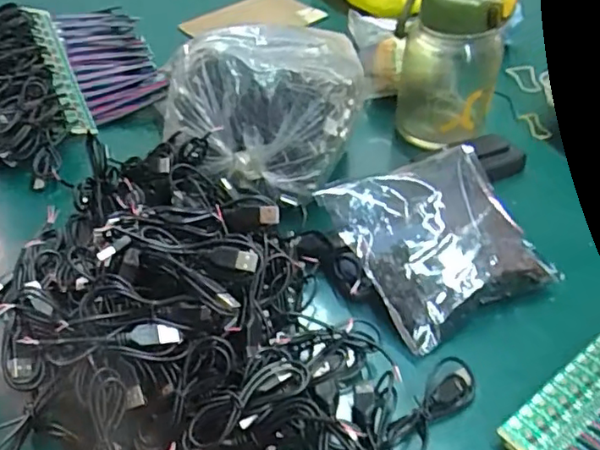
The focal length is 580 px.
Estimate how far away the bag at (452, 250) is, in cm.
45.4
